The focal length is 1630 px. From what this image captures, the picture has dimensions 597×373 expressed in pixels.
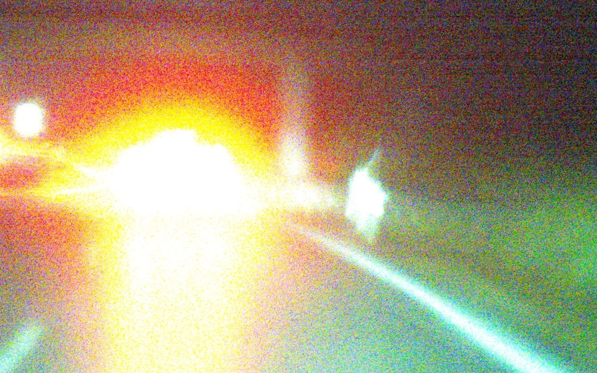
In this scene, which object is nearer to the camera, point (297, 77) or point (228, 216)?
point (228, 216)

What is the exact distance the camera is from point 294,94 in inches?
2354

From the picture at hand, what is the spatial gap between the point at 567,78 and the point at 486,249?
32.9 feet

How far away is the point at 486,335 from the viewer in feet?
46.1

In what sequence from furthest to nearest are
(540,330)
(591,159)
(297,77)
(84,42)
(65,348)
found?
(297,77) > (84,42) > (591,159) > (540,330) > (65,348)

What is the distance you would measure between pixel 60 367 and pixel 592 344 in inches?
173

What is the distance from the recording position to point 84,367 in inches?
455

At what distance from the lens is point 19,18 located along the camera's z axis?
48832mm

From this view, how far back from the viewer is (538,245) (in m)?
25.3

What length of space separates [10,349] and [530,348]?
158 inches

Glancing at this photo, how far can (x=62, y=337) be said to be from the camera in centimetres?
1367

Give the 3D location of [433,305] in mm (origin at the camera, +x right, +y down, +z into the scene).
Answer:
(1393, 1217, 16921)

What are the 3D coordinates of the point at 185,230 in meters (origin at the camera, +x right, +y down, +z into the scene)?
(-2.07, 0.80, 29.84)

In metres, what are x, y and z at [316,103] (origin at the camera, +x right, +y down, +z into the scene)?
(0.65, -3.03, 59.97)

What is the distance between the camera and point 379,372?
1121 cm

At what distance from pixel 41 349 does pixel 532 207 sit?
20802mm

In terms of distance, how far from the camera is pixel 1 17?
47.9m

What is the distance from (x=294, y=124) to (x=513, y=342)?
46.8 m

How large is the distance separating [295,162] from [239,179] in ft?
98.9

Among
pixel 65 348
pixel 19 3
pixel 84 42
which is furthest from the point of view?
pixel 84 42

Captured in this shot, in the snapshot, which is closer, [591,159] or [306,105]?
[591,159]

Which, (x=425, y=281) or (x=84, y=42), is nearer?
(x=425, y=281)

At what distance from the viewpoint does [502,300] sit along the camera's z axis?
55.5 feet
